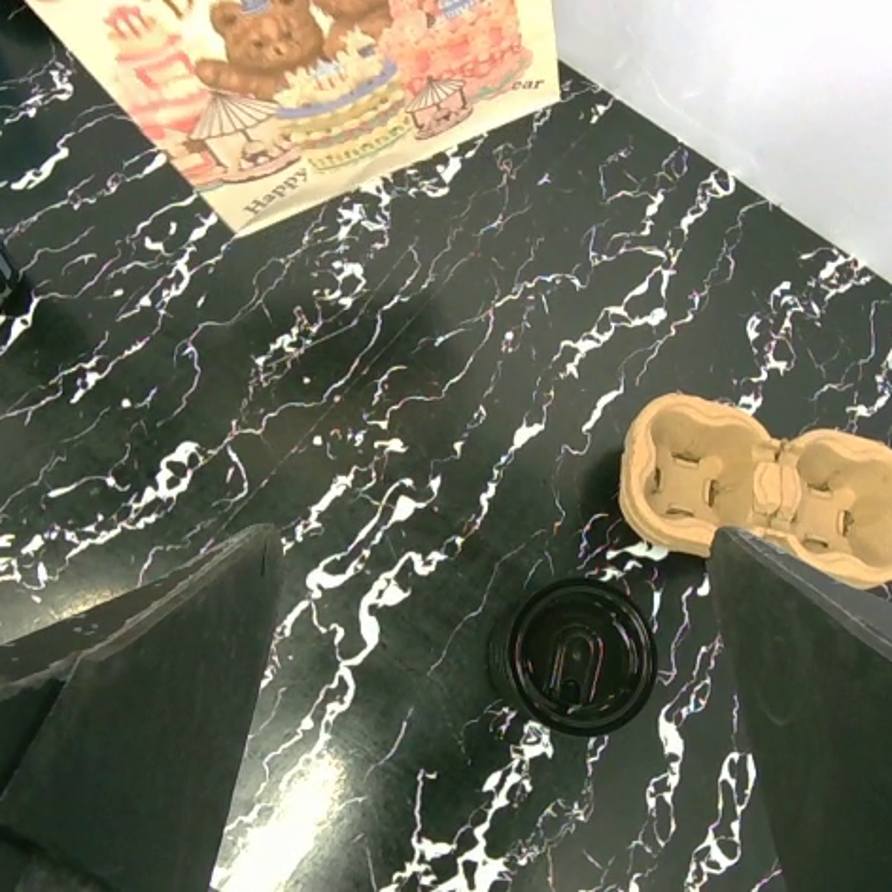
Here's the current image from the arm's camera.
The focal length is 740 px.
Moving the black cup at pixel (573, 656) horizontally to reach the printed paper bag at pixel (282, 93): right or left? Answer in JSON.
=> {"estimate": "left"}
The gripper's maximum opening is 4 centimeters. Is the black cup narrow enough to go between the fingers? Answer in JSON.
=> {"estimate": false}
Is the printed paper bag at pixel (282, 93) down or up from the black cup, going by the image? Answer in JSON.
=> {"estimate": "up"}
